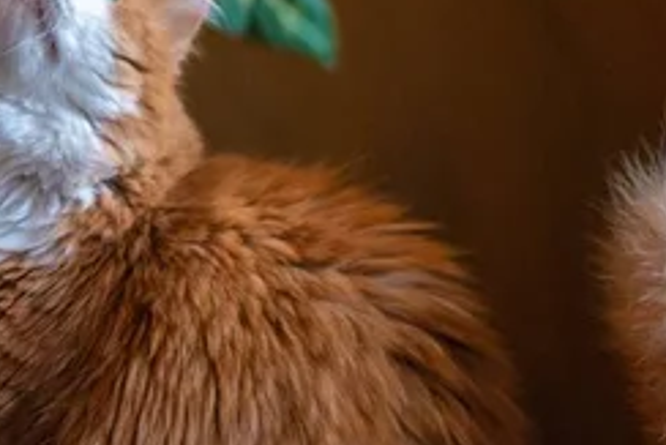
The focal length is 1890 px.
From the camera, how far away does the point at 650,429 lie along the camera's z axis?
3.39ft

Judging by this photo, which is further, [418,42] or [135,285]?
[418,42]

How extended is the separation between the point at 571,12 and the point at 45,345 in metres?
0.92

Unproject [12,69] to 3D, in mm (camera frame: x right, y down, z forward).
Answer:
(-173, -82, 1023)

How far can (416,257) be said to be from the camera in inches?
44.0

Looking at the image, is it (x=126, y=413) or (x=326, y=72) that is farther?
(x=326, y=72)

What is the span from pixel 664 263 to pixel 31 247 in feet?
1.14

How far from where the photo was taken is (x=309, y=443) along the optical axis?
1.01 m

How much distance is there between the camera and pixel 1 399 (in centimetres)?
103

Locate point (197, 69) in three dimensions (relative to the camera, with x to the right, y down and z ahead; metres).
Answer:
(-0.13, -0.15, 1.82)

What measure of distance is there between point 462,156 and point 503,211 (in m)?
0.07

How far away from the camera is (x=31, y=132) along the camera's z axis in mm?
1037

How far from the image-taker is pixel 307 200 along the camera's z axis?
1122mm

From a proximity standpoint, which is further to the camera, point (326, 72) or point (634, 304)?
point (326, 72)

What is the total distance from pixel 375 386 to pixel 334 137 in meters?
0.81

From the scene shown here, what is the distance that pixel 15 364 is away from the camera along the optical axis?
104 centimetres

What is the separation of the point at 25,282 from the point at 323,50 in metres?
0.47

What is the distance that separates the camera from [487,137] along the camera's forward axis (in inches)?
72.2

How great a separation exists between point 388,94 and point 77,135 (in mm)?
815

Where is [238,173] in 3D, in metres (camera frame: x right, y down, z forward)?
(-0.06, -0.03, 1.13)

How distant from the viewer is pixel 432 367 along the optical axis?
3.54ft
